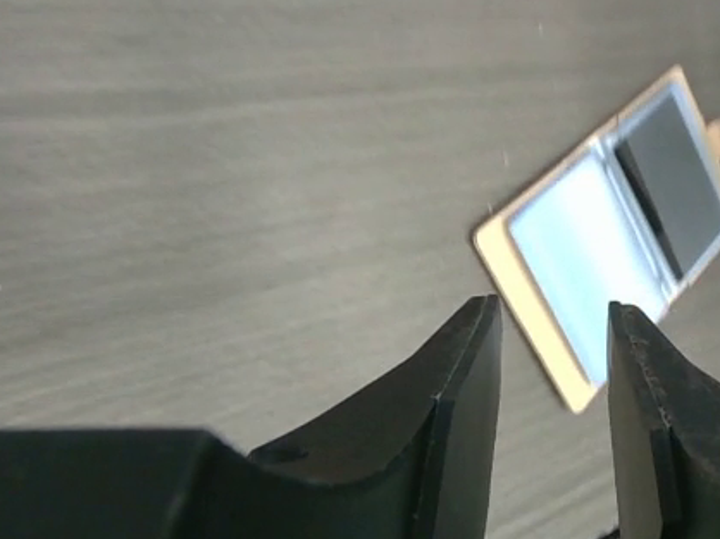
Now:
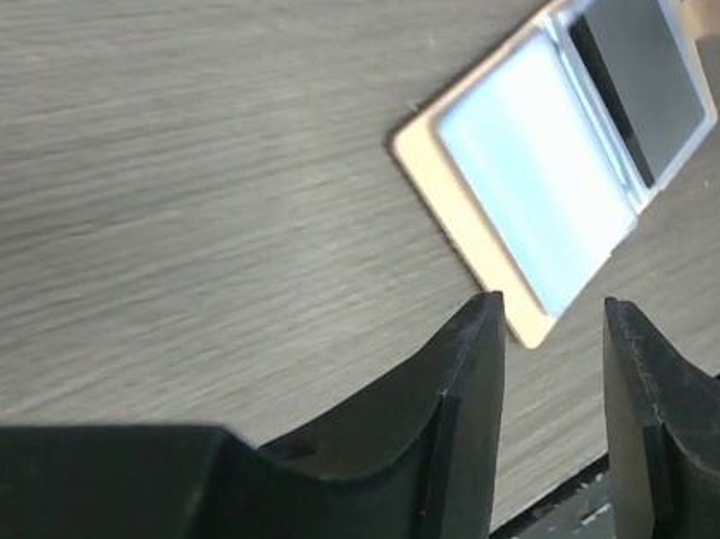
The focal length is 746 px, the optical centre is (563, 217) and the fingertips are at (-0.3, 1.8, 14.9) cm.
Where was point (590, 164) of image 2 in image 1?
[630, 259]
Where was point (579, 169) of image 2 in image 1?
[621, 263]
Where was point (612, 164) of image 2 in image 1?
[647, 260]
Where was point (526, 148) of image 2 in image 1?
[578, 245]
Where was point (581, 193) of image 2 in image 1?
[621, 283]
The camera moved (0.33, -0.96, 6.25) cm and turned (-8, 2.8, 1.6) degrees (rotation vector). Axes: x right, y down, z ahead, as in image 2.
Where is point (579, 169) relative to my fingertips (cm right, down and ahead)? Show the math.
Same point in image 1: (621, 263)
Lens distortion: small, but the point shifts too little to triangulate reliably
Estimated depth ≈ 30.3 cm
Right of the camera = (x − centre x) × depth ÷ focal length = (579 − 563) × 30.3 ÷ 746 = 0.6 cm
Down from the camera = (y − centre y) × depth ÷ focal length = (169 − 217) × 30.3 ÷ 746 = -1.9 cm
From the fingertips = (right, down, depth) − fingertips = (0.6, -1.9, 30.3) − (-0.3, 1.8, 14.9) = (0.9, -3.7, 15.4) cm
Is that point where the fingertips would close? no
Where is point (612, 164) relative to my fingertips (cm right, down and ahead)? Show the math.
Same point in image 1: (647, 260)
Lens distortion: small
Corrected for the turn = (647, 260) rotated by (8, -2.8, -1.6) degrees = (610, 154)
Parallax in y = 154 − 164 = -10 px
Pixels from centre = 154 − 217 = -63 px
Depth = (focal length × move down − pixels from centre × move ahead) ÷ parallax = (746 × (-0.96) − (-63) × 6.25) ÷ (-10) = (-716.16 − (-393.75)) ÷ (-10) = -322.41 ÷ (-10) = 32.2 cm
Right of the camera = (x − centre x) × depth ÷ focal length = (612 − 563) × 32.2 ÷ 746 = 2.1 cm
Down from the camera = (y − centre y) × depth ÷ focal length = (164 − 217) × 32.2 ÷ 746 = -2.3 cm
From the fingertips = (right, down, depth) − fingertips = (2.1, -2.3, 32.2) − (-0.3, 1.8, 14.9) = (2.4, -4.1, 17.3) cm
Is that point where the fingertips would close? no
